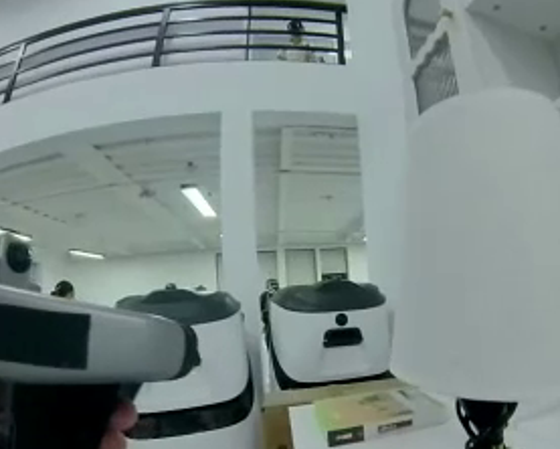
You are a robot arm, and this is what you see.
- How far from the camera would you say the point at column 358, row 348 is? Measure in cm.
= 116.6
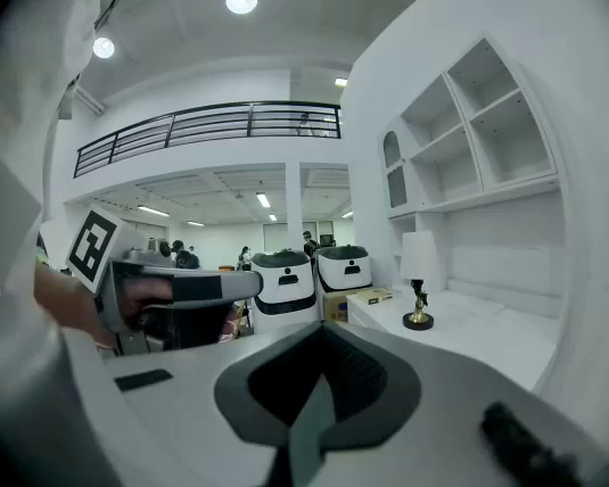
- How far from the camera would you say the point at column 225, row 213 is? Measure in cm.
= 496.1
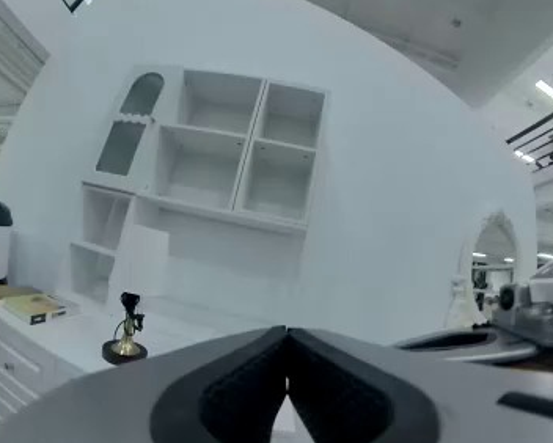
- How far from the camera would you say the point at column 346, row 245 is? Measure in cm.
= 112.3
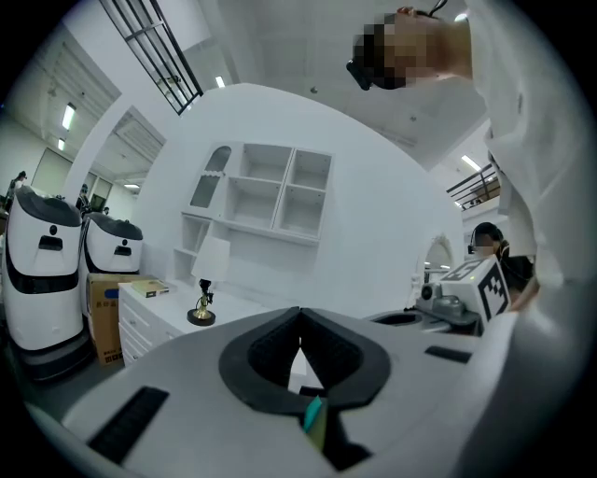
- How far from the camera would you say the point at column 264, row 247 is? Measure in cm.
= 105.7
